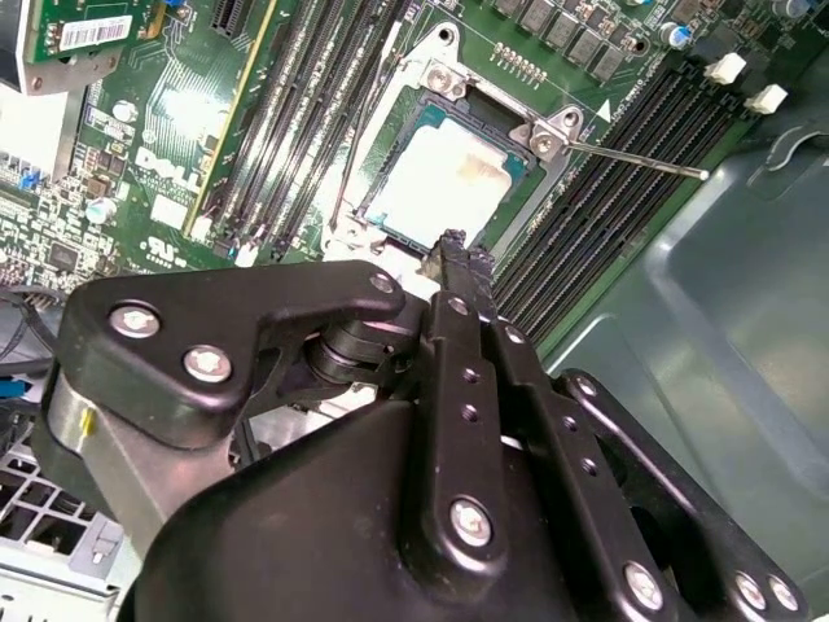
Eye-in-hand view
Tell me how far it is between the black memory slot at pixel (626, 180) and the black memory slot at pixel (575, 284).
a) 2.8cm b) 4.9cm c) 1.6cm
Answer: b)
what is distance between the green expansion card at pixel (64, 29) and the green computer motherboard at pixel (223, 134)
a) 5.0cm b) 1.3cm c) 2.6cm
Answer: a)
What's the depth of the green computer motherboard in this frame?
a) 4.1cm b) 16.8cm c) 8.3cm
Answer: b)
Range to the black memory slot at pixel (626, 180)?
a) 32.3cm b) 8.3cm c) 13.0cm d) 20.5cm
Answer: d)
